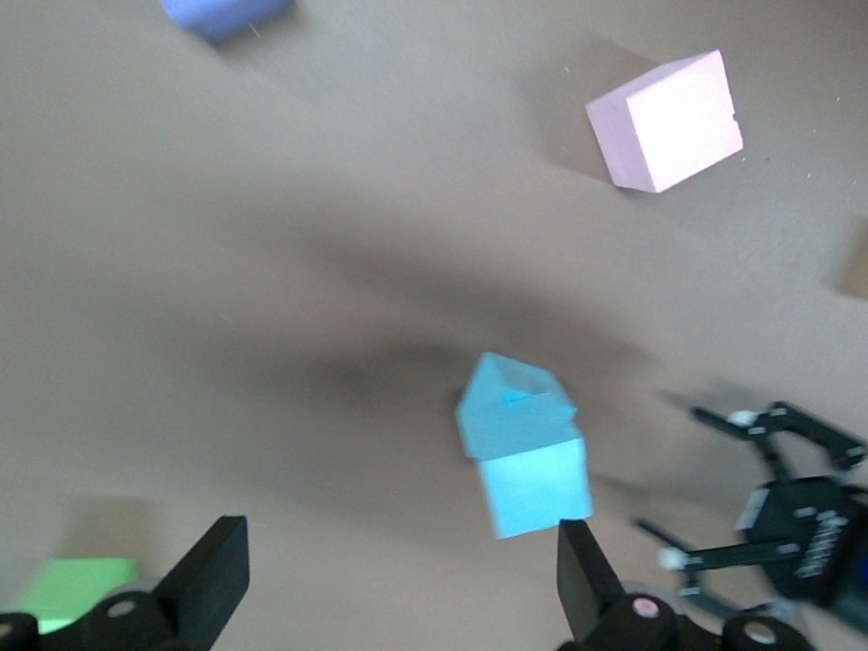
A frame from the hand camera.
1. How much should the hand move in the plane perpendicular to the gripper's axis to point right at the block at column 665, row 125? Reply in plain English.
Aiming the tool tip at the block at column 665, row 125 without moving forward requires 0.145 metres to the right and 0.171 metres up.
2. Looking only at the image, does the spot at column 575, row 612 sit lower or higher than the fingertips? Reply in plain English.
In the image, the spot at column 575, row 612 appears lower than the fingertips.
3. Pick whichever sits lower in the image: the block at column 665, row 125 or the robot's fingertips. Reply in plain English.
In the image, the robot's fingertips appear lower than the block at column 665, row 125.
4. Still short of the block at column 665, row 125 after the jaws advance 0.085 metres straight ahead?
Yes
